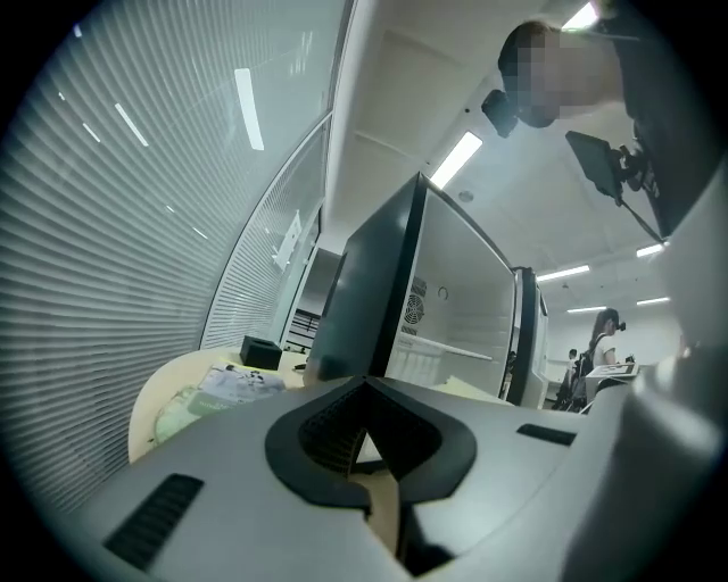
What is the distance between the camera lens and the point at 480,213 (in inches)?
104.09

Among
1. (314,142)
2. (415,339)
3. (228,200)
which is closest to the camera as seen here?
(415,339)

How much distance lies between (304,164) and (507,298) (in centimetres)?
148.3

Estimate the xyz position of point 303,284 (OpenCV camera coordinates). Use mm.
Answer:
(-1038, -155, 2817)

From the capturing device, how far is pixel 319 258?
3.315m

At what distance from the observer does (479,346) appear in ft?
1.400

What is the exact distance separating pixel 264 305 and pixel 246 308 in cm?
33.4

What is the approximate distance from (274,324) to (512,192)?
394.8 centimetres

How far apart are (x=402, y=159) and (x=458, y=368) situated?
9.183 feet

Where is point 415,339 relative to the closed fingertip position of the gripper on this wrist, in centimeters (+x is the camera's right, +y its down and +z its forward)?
(7.5, 2.1, 15.9)

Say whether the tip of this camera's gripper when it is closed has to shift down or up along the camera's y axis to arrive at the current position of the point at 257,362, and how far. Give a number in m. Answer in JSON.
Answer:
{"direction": "down", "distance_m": 0.161}

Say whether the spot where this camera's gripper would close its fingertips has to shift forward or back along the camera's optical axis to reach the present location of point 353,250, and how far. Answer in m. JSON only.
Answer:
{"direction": "forward", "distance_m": 0.325}

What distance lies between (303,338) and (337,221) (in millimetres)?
2387

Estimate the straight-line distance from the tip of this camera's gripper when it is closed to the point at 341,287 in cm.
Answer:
31.2

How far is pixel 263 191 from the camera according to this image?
29.23 inches

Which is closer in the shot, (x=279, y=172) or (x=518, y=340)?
(x=518, y=340)

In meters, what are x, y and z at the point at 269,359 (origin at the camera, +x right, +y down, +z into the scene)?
(-0.307, 0.213, 0.494)

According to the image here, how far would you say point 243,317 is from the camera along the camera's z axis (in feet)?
3.314

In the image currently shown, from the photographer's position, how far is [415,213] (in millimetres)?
235

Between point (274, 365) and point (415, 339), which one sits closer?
point (415, 339)

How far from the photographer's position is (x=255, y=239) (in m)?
0.863

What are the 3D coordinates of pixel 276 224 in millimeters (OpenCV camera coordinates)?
(-612, -487, 1082)

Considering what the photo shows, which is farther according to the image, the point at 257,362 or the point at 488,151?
the point at 488,151

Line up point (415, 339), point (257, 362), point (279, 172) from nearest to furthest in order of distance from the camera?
point (415, 339)
point (257, 362)
point (279, 172)

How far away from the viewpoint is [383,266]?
0.806ft

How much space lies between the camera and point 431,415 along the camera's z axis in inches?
2.45

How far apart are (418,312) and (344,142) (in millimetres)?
2341
